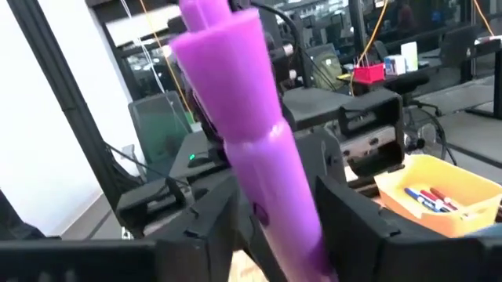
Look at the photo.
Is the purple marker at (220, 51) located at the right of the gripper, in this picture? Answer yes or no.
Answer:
no
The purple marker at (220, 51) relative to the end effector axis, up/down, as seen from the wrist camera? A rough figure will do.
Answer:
up: 5 cm
